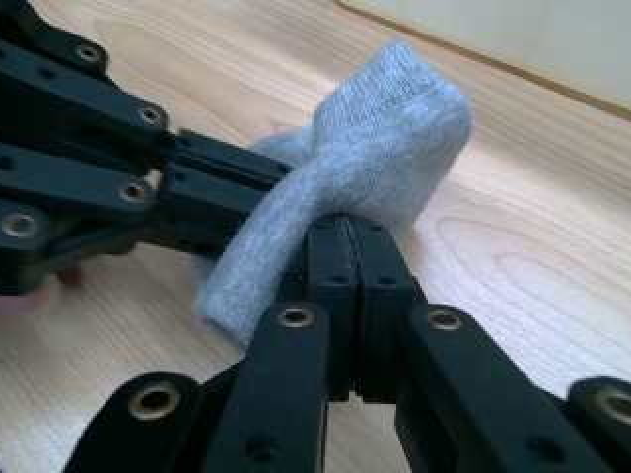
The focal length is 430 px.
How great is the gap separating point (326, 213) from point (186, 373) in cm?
6.8

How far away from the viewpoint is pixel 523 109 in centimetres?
16.7

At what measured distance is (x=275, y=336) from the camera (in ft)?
0.201

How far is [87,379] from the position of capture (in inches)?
4.95

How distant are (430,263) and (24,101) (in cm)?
11.7

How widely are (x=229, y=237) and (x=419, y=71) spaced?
5.5cm

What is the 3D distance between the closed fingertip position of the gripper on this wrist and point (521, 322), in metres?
0.058

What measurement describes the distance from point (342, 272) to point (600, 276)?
0.101 meters

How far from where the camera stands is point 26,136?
101mm

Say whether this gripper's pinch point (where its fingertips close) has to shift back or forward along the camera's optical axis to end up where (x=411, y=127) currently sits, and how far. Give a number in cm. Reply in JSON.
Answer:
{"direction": "back", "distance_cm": 2.4}

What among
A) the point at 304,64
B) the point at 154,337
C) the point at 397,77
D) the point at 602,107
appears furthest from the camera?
the point at 304,64

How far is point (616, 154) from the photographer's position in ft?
0.503

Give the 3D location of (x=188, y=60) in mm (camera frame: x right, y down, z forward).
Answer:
(-59, -82, 199)

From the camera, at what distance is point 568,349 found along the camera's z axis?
0.120 metres

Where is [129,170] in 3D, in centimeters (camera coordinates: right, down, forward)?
(-4.8, -1.7, 10.9)

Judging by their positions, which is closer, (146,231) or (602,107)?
(146,231)

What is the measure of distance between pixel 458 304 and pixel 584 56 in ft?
0.333

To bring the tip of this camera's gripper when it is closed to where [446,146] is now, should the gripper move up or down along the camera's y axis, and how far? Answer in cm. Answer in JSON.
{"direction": "up", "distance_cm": 2.6}

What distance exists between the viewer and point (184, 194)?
9.8 cm

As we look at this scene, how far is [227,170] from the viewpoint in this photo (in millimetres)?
104

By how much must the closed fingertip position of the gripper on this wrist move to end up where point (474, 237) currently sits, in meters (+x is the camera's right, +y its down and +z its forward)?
(0.045, -0.006, 0.028)

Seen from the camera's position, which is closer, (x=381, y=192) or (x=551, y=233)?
(x=381, y=192)

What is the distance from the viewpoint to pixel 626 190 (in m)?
0.145

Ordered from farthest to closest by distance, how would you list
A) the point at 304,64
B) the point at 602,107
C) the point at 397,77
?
the point at 304,64
the point at 602,107
the point at 397,77

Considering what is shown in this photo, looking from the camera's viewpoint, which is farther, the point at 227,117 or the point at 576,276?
the point at 227,117

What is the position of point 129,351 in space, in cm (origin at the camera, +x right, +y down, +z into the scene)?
(-5.7, 3.5, 12.9)
